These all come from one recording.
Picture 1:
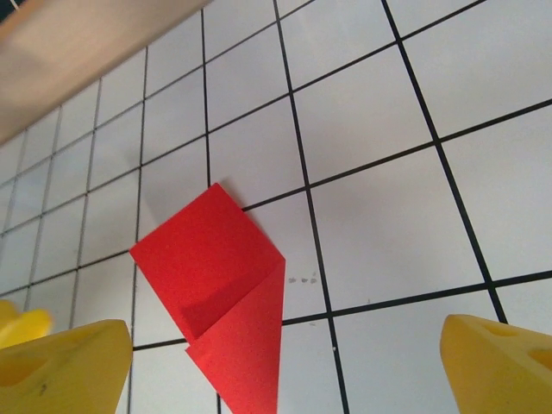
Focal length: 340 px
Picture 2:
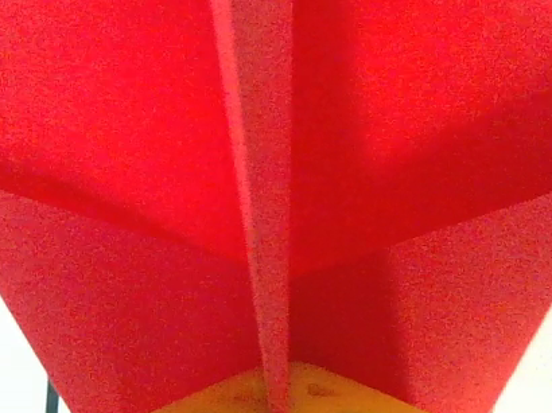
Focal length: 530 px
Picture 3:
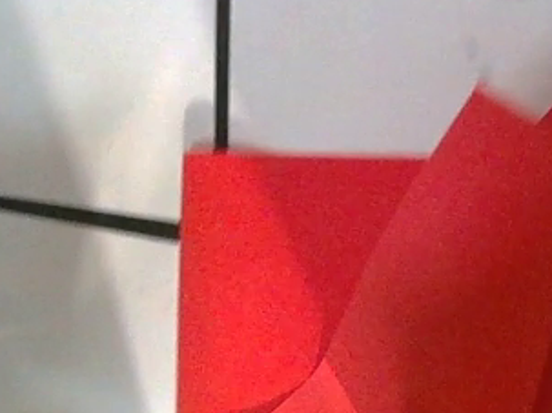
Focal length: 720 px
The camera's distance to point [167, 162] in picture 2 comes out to 0.066m.
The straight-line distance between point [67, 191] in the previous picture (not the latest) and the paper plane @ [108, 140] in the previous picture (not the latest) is 0.008m.
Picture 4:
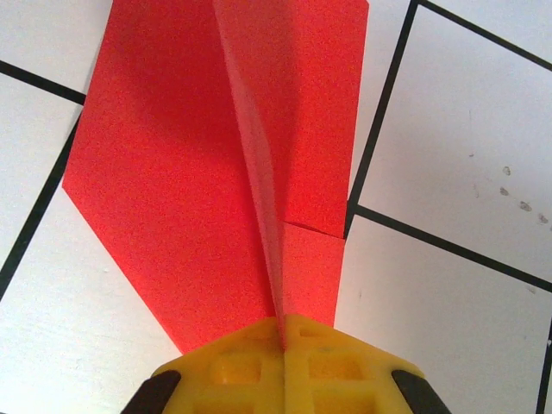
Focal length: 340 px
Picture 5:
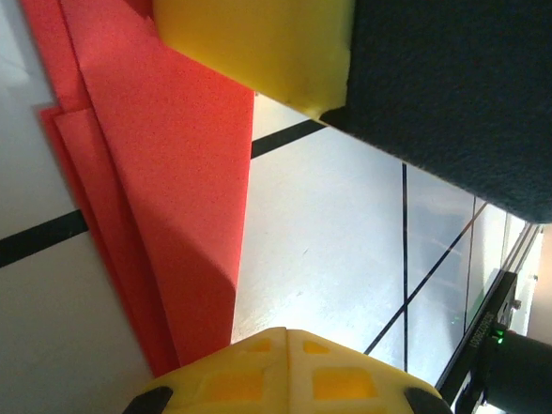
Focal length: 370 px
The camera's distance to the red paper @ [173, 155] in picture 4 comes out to 0.118m.
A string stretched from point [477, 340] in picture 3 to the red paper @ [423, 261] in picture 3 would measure 0.011m.
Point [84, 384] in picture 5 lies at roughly 0.067m from the camera.
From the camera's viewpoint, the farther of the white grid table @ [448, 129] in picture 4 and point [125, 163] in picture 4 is the white grid table @ [448, 129] in picture 4.
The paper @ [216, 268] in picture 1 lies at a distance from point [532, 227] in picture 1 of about 0.216m.
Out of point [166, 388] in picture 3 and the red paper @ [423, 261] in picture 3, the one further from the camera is point [166, 388] in picture 3.
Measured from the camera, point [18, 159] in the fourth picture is 0.109m away.
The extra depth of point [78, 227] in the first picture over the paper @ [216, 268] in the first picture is 0.146m.
